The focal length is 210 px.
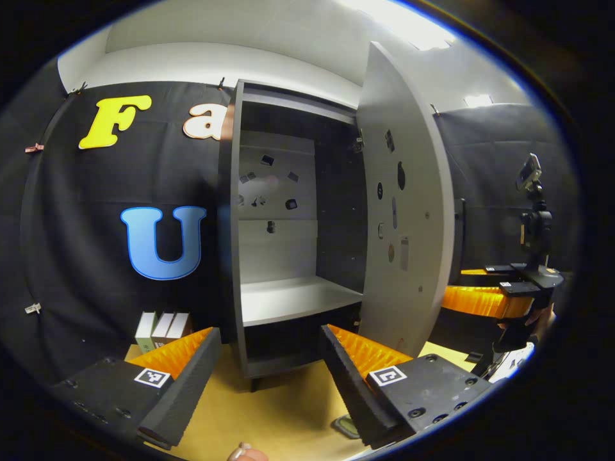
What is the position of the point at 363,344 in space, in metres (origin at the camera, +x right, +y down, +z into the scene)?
(0.040, 0.082, 0.111)

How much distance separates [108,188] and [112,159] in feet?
0.430

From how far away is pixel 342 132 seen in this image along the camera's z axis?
2.036 ft

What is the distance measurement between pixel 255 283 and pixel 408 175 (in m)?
0.594

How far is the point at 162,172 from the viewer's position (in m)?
0.589

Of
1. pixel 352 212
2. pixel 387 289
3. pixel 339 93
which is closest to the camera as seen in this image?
pixel 387 289

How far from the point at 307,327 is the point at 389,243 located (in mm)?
446

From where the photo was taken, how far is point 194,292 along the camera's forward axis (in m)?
0.678

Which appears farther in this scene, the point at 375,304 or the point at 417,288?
the point at 375,304

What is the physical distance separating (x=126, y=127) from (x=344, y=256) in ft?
3.248

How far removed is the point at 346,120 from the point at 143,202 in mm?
757

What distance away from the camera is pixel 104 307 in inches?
17.11

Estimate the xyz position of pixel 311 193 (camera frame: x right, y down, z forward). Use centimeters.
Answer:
(1.7, -16.5, 78.8)

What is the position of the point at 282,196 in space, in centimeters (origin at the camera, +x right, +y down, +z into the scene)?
(-9.0, -13.9, 73.2)

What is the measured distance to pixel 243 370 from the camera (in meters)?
0.364

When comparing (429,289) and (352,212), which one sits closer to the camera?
(429,289)

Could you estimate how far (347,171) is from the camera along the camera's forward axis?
2.043 ft

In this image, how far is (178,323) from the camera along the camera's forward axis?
1.320ft

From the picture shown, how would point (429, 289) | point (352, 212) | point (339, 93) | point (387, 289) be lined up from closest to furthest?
point (429, 289) → point (387, 289) → point (352, 212) → point (339, 93)

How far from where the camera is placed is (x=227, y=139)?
0.424 m

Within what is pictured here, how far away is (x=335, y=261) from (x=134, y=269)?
733mm

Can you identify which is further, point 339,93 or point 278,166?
point 339,93

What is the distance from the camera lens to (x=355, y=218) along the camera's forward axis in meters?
0.606
